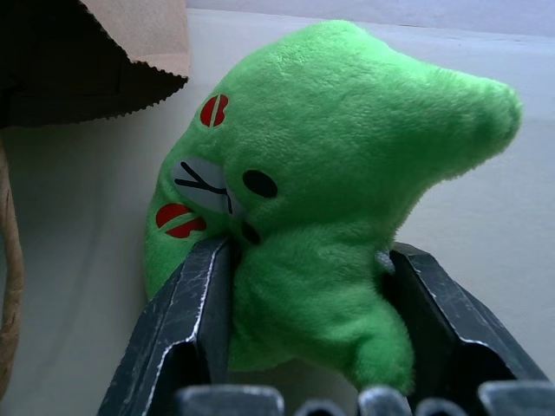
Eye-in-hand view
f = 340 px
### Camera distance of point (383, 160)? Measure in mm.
It's about 70 millimetres away.

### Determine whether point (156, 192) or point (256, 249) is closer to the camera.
That's point (256, 249).

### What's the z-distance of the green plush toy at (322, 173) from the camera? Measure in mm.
That's 72 millimetres.

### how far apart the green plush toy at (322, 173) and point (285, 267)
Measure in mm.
roughly 22 millimetres

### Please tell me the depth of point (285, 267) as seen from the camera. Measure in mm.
It's roughly 77 millimetres from the lens.

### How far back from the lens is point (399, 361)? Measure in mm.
It's 67 millimetres away.

